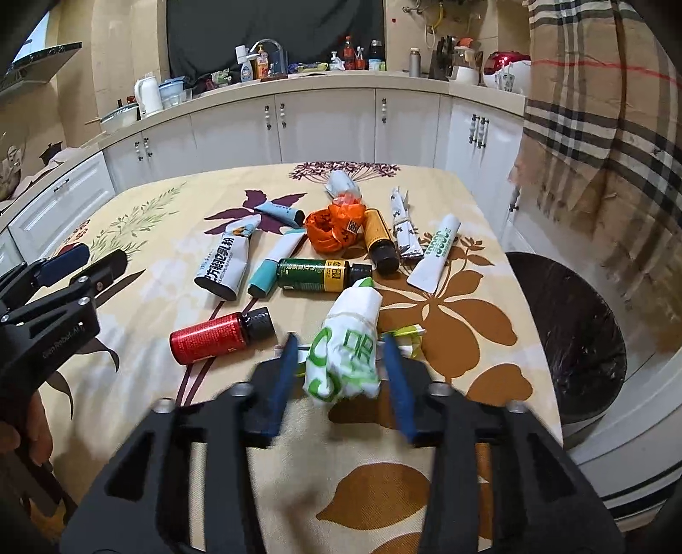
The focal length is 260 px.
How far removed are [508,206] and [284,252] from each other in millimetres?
744

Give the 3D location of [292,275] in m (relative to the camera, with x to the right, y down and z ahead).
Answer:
(-0.036, 0.001, 0.190)

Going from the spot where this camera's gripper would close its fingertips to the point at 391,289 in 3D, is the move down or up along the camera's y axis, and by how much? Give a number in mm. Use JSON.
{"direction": "up", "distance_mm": 26}

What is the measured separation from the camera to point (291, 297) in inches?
7.79

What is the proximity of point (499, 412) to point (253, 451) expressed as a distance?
12.1cm

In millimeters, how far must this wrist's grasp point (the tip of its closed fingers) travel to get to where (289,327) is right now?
61

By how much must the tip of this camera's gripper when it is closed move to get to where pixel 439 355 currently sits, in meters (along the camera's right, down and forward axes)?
(0.061, 0.015, 0.025)

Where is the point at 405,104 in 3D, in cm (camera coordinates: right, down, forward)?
(27.6, -74.9, 95.9)

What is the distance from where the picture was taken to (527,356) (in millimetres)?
144

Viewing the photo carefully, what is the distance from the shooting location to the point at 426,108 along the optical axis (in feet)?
3.160

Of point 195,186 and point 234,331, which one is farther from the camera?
point 195,186

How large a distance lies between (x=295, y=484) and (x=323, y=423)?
1.53 inches

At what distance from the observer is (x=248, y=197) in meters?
0.338

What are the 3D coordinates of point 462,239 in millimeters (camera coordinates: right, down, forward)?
(120, -35, 243)

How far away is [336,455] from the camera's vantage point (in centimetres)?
11.3

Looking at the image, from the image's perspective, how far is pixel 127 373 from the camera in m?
0.140

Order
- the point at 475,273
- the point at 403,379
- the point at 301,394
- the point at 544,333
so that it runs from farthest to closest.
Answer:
the point at 544,333 → the point at 475,273 → the point at 301,394 → the point at 403,379

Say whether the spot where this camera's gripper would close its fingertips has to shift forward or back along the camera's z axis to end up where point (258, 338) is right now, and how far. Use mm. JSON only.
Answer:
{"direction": "forward", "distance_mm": 34}

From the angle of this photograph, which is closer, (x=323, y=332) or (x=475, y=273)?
(x=323, y=332)

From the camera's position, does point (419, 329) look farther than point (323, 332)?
Yes

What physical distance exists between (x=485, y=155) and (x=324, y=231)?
82.8 centimetres

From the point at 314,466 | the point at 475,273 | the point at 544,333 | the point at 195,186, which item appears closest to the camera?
the point at 314,466

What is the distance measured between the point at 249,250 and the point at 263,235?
2.5 cm

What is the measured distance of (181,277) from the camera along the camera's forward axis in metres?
0.219

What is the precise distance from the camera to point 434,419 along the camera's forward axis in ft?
0.223

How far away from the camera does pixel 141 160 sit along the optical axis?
1.040m

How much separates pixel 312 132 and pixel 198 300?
42.67 inches
